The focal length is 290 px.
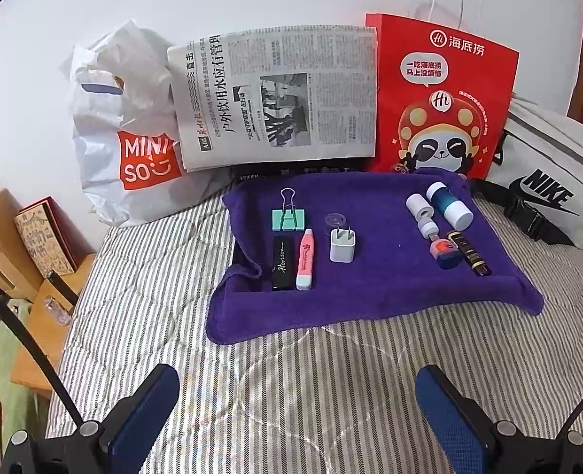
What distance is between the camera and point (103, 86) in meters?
0.230

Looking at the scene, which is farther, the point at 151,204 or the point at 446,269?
the point at 151,204

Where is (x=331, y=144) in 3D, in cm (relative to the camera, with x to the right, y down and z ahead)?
(5.5, -13.1, 39.1)

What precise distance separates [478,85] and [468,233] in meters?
0.231

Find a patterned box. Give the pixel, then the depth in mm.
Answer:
(50, 236), 542 mm

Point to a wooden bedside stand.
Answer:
[43, 342]

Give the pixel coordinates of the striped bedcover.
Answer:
(283, 429)

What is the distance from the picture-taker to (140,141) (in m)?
0.324

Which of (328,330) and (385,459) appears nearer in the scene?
(385,459)

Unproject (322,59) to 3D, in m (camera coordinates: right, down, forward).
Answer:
(0.038, -0.236, 0.327)

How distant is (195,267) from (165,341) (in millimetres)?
105

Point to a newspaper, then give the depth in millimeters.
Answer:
[274,95], 354 millimeters

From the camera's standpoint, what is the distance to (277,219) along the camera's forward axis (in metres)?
0.375

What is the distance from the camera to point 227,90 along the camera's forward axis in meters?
0.342

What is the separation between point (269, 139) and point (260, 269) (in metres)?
0.174

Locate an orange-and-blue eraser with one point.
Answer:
(446, 252)

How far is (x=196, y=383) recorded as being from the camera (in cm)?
24.0

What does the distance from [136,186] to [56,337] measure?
449mm

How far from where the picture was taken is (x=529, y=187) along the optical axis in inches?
14.52

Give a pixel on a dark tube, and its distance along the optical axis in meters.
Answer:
[471,252], 0.318 meters

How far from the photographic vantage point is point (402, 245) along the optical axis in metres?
0.346

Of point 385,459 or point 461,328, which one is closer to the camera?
point 385,459

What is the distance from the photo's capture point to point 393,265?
32.4cm
